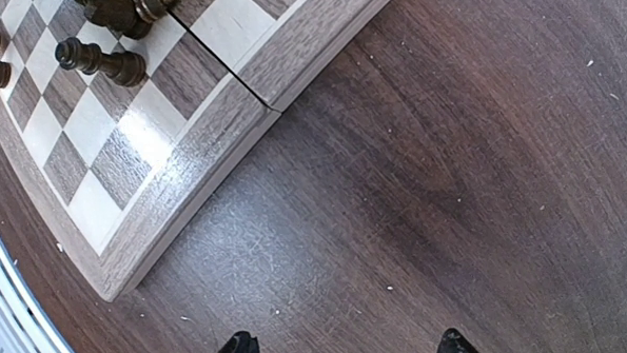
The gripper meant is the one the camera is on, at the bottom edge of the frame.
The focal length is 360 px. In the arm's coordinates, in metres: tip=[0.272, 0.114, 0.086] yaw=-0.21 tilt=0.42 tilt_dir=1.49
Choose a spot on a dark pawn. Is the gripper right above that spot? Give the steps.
Dark pawn: at (125, 67)
Where the gripper would land: (355, 269)
Error right in the picture ≈ -0.098 m
Error up in the picture ≈ 0.097 m
Picture right, in the arm's axes = (cos(yaw), sin(yaw)) = (cos(-0.21), sin(-0.21)) = (0.978, -0.208)
Picture up, in the arm's axes = (-sin(yaw), cos(yaw)) = (0.208, 0.978)
Move = error right × picture right + error up × picture up = -0.098 × (0.978, -0.208) + 0.097 × (0.208, 0.978) = (-0.076, 0.115) m
New position = tip + move = (0.272, 0.114) + (-0.076, 0.115) = (0.196, 0.229) m
Distance to move = √((-0.076)² + 0.115²) = 0.138 m
Lined up (within 0.02 m)? 0.138 ≥ 0.02, so no
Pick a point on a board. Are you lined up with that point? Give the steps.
Board: at (116, 164)
Where the gripper would land: (355, 269)
Error right in the picture ≈ -0.115 m
Error up in the picture ≈ 0.053 m
Picture right, in the arm's axes = (cos(yaw), sin(yaw)) = (cos(-0.21), sin(-0.21)) = (0.978, -0.208)
Picture up, in the arm's axes = (-sin(yaw), cos(yaw)) = (0.208, 0.978)
Move = error right × picture right + error up × picture up = -0.115 × (0.978, -0.208) + 0.053 × (0.208, 0.978) = (-0.101, 0.076) m
New position = tip + move = (0.272, 0.114) + (-0.101, 0.076) = (0.171, 0.190) m
Distance to move = √((-0.101)² + 0.076²) = 0.126 m
Lined up (within 0.02 m)? 0.126 ≥ 0.02, so no
